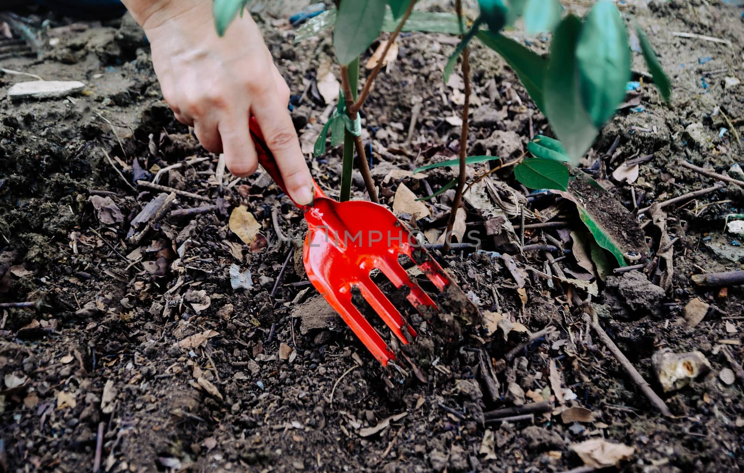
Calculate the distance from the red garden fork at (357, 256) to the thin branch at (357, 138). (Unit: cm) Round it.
8 cm

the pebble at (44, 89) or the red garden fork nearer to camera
The red garden fork

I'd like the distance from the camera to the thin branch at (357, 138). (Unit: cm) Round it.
38 cm

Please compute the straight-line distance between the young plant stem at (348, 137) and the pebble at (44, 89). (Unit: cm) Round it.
30 cm

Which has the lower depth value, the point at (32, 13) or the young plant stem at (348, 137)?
The young plant stem at (348, 137)

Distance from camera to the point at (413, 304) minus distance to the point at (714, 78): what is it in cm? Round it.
-16 cm

